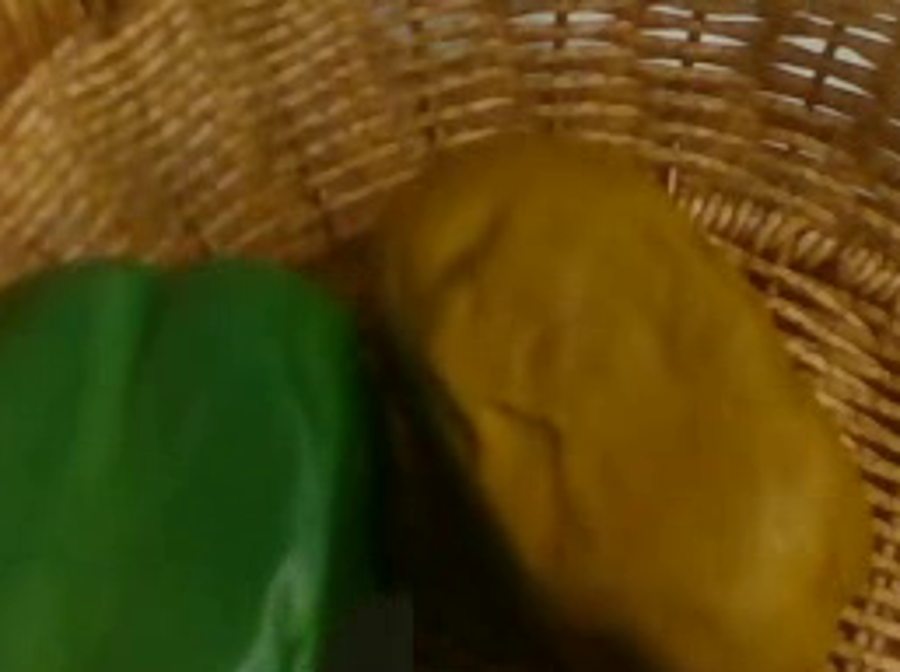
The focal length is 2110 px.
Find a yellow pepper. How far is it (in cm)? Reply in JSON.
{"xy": [614, 411], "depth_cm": 28.8}
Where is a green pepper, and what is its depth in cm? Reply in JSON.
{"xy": [127, 533], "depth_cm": 27.1}
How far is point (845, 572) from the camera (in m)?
0.290
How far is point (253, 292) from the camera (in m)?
0.291
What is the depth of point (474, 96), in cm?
35.2
